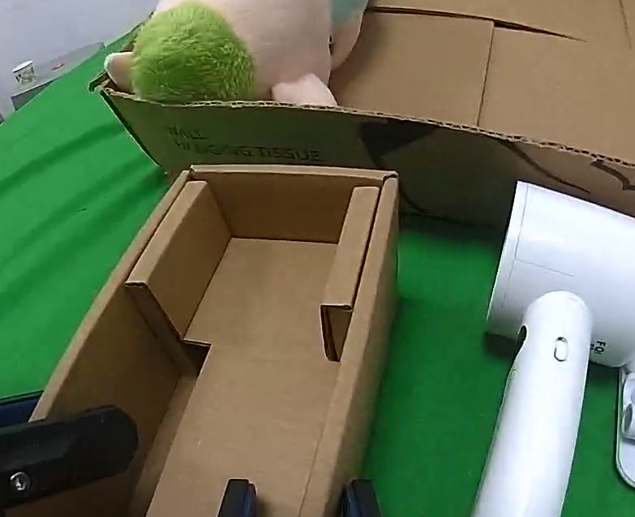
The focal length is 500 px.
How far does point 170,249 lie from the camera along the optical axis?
0.569 ft

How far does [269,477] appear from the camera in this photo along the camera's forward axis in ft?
0.464

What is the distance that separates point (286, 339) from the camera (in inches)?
7.00

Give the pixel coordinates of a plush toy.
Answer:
[250, 13]

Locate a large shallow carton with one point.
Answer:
(259, 143)

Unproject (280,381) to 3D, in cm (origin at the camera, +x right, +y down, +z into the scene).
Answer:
(-1.3, 4.2, 16.7)

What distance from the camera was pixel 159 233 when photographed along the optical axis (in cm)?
17.6

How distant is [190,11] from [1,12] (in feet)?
7.406

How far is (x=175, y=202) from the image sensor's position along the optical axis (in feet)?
0.617

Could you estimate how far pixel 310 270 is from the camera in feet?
0.650

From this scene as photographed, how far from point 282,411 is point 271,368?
0.017 meters

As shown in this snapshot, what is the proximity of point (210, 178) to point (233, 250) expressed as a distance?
0.107 feet

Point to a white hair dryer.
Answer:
(575,281)

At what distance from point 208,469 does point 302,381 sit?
0.144 feet

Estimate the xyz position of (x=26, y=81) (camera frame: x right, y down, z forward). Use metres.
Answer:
(-0.952, -0.649, 1.404)

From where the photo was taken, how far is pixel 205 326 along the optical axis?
183 millimetres

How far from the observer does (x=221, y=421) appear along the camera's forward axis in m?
0.158
